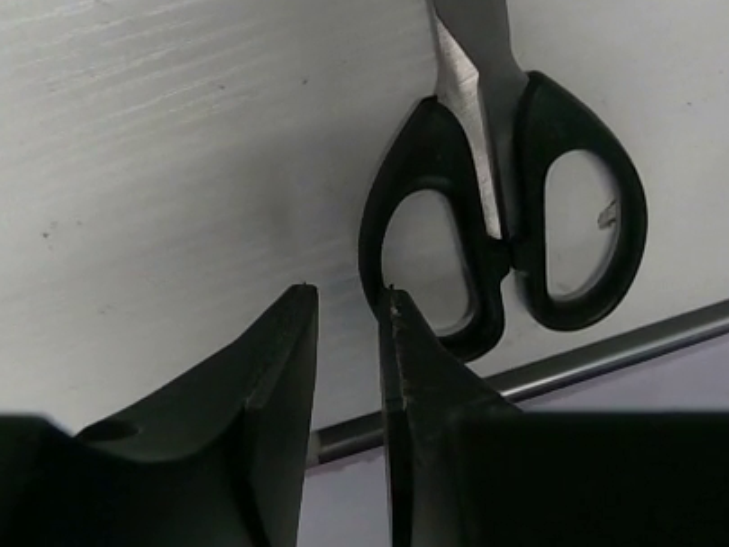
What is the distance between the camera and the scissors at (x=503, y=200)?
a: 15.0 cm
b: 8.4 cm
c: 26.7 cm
a: 15.0 cm
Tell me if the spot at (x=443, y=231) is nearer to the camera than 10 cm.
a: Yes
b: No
b: No
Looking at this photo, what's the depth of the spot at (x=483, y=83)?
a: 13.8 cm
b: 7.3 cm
a: 13.8 cm
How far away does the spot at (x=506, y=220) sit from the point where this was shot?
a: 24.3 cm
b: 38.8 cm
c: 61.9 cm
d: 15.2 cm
d: 15.2 cm
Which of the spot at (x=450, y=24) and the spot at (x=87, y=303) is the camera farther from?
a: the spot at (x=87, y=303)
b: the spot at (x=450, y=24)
a: the spot at (x=87, y=303)
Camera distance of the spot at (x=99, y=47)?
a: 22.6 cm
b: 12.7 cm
b: 12.7 cm
